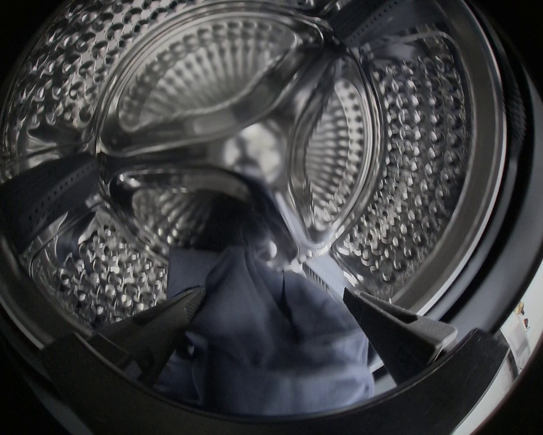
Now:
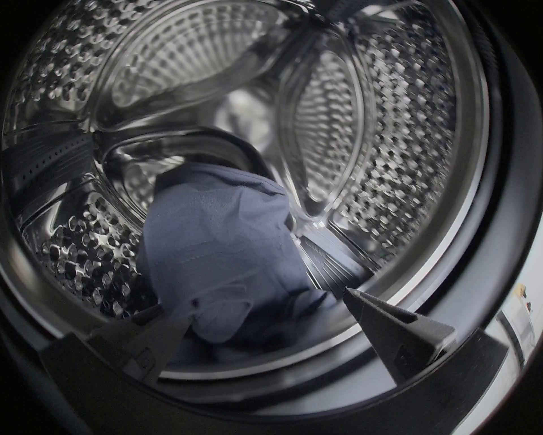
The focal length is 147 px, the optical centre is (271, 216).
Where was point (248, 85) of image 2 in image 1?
[260, 119]
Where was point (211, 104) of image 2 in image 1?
[221, 139]
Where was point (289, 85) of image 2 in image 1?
[302, 116]
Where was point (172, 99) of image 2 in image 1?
[181, 130]
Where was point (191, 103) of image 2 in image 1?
[202, 138]
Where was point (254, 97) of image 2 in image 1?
[264, 128]
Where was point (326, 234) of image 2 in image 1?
[328, 263]
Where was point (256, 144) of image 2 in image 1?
[265, 175]
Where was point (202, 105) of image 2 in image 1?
[213, 141]
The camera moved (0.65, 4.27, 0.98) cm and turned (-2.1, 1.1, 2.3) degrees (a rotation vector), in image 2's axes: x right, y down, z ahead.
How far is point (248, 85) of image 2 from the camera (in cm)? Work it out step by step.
In image 1: (260, 119)
Lens distortion: too large to triangulate
Depth by eye ≈ 15.5 cm
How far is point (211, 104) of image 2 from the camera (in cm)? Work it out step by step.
In image 1: (221, 139)
Lens distortion: too large to triangulate
Depth by eye ≈ 15.8 cm
